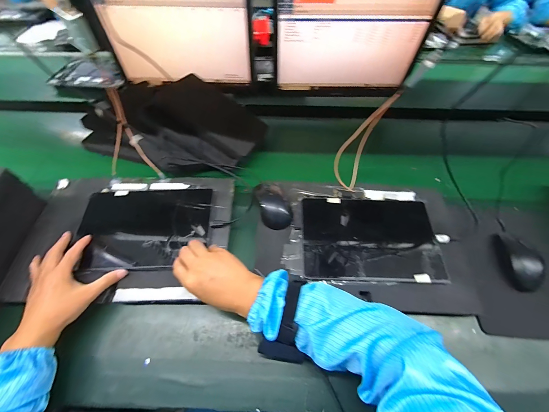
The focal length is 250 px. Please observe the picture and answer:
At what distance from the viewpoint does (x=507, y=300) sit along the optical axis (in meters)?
0.61

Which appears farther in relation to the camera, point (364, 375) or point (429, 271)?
point (429, 271)

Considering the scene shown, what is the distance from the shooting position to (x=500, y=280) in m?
0.46

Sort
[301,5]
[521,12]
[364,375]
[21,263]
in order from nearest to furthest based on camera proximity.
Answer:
[364,375]
[21,263]
[301,5]
[521,12]

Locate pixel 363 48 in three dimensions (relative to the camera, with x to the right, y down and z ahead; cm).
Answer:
(27.7, -49.0, 77.4)

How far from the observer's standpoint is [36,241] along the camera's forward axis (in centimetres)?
47.8

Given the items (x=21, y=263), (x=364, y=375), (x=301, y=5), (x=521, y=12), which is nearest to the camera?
(x=364, y=375)

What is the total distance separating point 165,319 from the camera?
42.9 cm

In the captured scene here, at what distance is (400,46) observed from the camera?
725 mm

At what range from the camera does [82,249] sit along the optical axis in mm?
439

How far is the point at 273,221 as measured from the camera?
0.49m

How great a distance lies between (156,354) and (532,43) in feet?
5.25

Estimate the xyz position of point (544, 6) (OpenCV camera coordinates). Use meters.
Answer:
(1.144, -0.847, 1.054)

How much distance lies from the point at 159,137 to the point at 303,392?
575mm

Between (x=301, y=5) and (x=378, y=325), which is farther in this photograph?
(x=301, y=5)

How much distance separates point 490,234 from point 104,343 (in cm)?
74.7

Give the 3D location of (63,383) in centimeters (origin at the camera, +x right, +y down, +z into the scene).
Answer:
(-31.3, 26.3, 36.9)

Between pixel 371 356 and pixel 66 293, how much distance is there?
45.1 cm

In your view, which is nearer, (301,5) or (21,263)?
(21,263)

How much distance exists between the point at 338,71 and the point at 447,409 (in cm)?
89.6

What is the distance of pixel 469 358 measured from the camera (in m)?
0.41

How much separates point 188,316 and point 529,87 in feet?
5.60

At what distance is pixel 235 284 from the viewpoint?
37.4 cm
